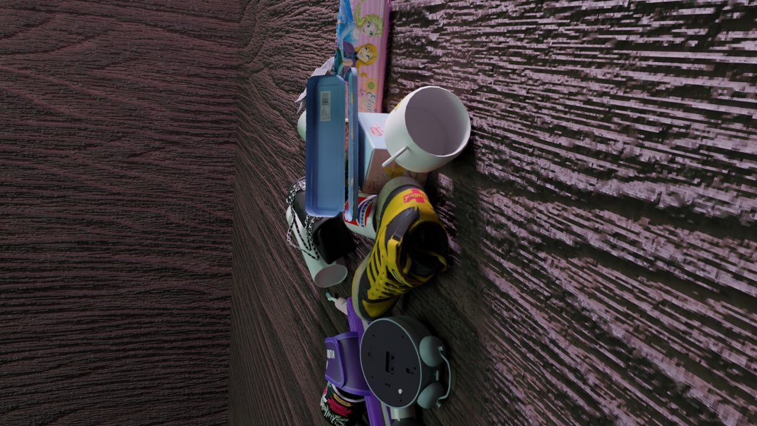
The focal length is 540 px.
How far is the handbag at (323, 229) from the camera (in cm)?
104.0
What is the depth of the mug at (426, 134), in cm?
65.7
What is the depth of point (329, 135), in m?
0.751
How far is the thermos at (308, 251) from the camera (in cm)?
115.2
